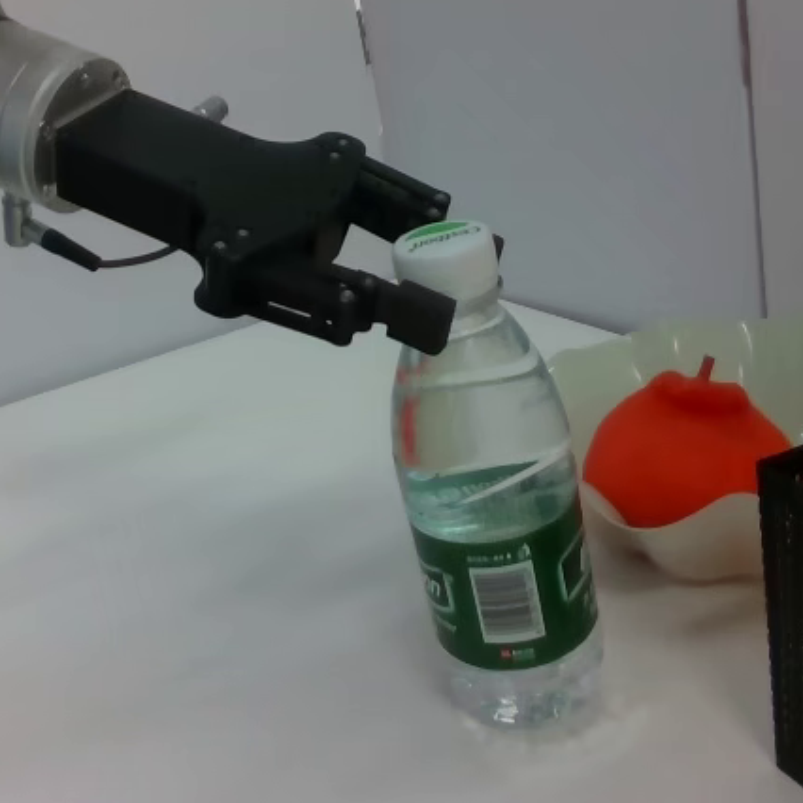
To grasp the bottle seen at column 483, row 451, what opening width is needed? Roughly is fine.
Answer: 58 mm
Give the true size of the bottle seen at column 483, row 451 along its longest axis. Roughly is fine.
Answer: 183 mm
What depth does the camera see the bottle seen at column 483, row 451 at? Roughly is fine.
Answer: 376 mm
